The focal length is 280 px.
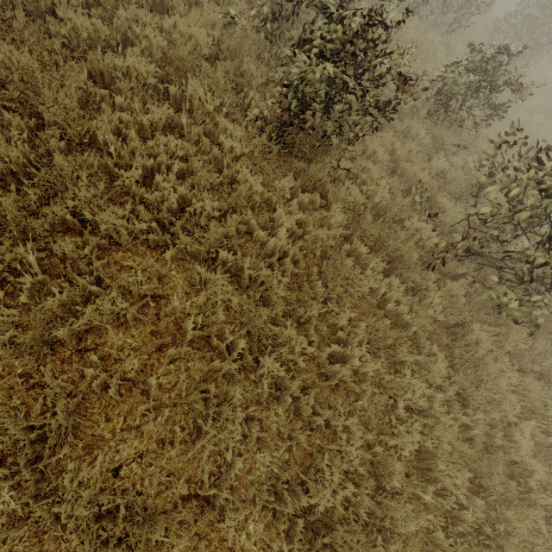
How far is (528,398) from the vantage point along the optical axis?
4500mm

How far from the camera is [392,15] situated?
154 inches

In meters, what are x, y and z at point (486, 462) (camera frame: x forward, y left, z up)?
(3.90, -2.98, -2.64)

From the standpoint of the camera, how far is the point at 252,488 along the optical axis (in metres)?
2.88

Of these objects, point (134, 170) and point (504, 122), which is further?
point (504, 122)

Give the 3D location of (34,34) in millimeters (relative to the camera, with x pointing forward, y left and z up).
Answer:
(3910, 3427, 3415)

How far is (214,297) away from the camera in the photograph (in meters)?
3.17

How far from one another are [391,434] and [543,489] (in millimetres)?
2721

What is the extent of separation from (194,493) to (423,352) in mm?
3640

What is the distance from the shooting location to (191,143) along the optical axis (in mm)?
4406

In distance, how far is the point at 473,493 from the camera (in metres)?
3.83

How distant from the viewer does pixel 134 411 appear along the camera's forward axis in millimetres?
2766

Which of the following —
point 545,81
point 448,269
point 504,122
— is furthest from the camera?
point 545,81

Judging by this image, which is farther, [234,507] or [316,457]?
[316,457]

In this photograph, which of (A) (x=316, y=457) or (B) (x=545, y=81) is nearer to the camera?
(A) (x=316, y=457)

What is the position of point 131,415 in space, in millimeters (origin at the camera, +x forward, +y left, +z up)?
(2746, 1437, -1386)

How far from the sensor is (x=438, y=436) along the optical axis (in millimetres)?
3457

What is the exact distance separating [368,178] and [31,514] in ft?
20.2

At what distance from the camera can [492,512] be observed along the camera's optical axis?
3.34 metres

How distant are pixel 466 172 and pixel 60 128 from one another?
318 inches

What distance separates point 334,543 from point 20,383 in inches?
132

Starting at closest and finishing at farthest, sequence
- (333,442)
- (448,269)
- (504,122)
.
(333,442) < (448,269) < (504,122)

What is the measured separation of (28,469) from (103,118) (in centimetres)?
384
